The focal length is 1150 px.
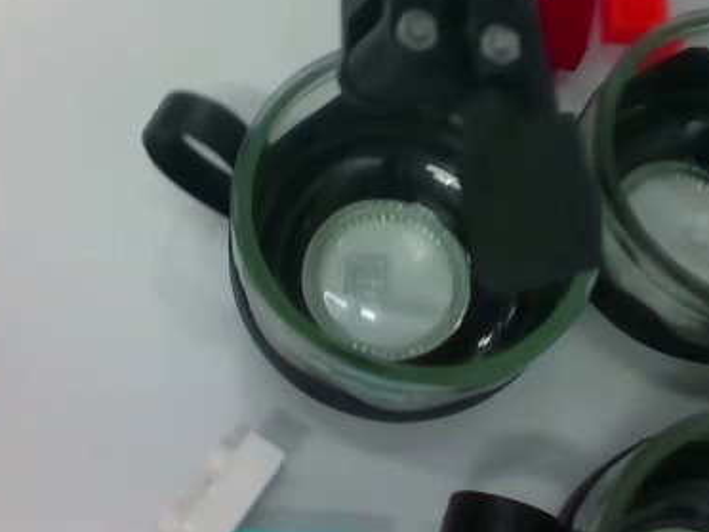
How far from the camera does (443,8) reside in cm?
12.7

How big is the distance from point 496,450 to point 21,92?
0.139 meters

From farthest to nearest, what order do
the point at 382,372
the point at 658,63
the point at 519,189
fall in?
1. the point at 658,63
2. the point at 382,372
3. the point at 519,189

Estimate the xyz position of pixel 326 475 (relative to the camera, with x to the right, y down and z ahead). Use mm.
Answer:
(-6, 46, 255)

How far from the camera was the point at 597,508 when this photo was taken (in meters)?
0.218

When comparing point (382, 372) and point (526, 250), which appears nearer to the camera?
point (526, 250)

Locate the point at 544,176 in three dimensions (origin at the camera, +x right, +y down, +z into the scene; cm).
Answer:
(2.2, -1.0, 13.1)

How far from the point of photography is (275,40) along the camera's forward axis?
289 mm

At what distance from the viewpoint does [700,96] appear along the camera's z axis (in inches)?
10.72

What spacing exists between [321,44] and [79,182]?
0.226 ft

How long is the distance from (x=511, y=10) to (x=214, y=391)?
0.151 meters

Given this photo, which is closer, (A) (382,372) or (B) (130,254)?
(A) (382,372)

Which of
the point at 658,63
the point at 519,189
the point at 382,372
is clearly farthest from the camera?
the point at 658,63

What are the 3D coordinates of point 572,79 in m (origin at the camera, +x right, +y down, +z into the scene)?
(0.057, -0.049, 0.296)

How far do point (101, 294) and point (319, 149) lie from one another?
0.059 meters

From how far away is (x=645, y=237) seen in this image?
9.48 inches

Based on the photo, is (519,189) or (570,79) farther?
(570,79)

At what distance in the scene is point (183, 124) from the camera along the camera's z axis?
0.795 feet

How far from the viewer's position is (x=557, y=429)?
26.4cm

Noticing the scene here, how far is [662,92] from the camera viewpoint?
268 millimetres

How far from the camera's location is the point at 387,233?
275 mm

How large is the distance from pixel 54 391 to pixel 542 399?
108 millimetres

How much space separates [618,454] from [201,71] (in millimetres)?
135
